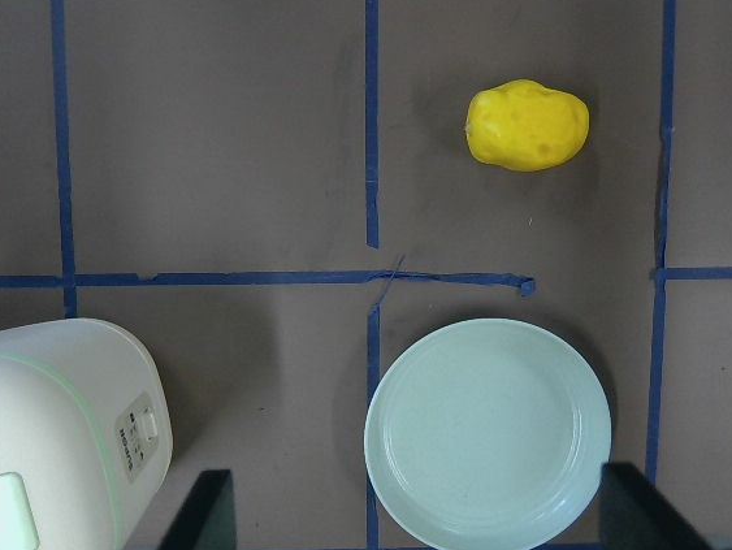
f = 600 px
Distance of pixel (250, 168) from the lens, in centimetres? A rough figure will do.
Pixel (250, 168) appears at a camera distance of 48 cm.
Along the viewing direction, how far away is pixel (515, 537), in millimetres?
The range from the camera to pixel (515, 537) is 507 mm.
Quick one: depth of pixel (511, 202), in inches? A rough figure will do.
Pixel (511, 202) lies at roughly 19 in from the camera.
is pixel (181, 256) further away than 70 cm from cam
No.
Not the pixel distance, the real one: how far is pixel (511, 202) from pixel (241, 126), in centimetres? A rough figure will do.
Between pixel (511, 202) and pixel (241, 126), the distance is 23 cm.
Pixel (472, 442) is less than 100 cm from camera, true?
Yes.
